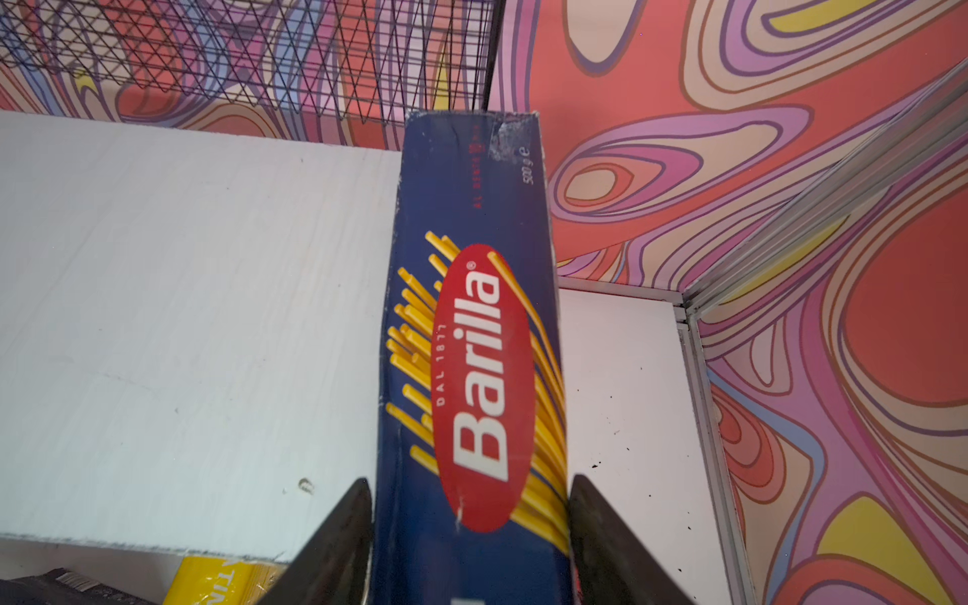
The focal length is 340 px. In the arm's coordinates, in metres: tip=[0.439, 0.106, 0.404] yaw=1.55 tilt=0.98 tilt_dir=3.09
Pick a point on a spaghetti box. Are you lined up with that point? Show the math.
Spaghetti box: at (472, 465)
Going straight down, the gripper lands at: (461, 494)
Error right in the image ~ 0.003 m
Error up in the image ~ 0.006 m
Image right, in the arm's axes = (cos(yaw), sin(yaw)) = (cos(1.55), sin(1.55)) = (0.021, 1.000)
Image up, in the arm's axes = (-sin(yaw), cos(yaw)) = (-1.000, 0.021)
Move = error right * image right + error up * image up = 0.003 * (0.021, 1.000) + 0.006 * (-1.000, 0.021) = (-0.006, 0.003) m
Target = tip + move = (0.439, 0.106) + (-0.006, 0.003) = (0.433, 0.109) m
Distance to move = sqrt((-0.006)**2 + 0.003**2) = 0.007 m
Lined up (within 0.02 m)? 0.007 < 0.02, so yes
